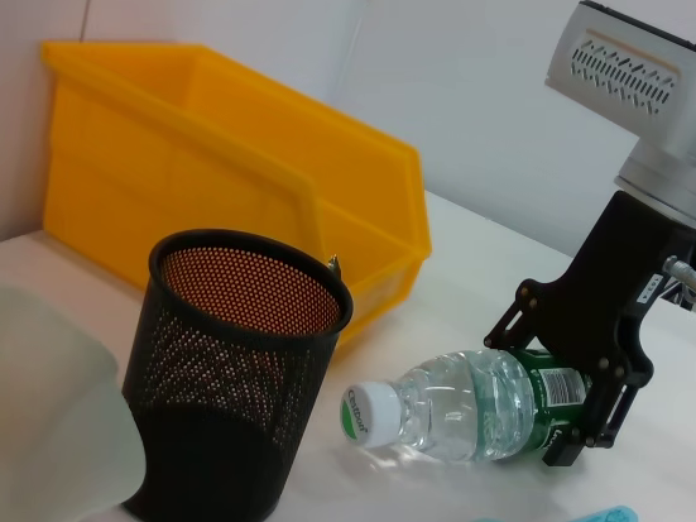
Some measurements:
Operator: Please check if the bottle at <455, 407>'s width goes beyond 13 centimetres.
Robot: nope
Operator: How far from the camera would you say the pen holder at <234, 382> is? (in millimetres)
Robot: 289 millimetres
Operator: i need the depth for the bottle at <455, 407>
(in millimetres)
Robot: 400 millimetres
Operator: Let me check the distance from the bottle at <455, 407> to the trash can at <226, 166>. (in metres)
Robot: 0.174 metres
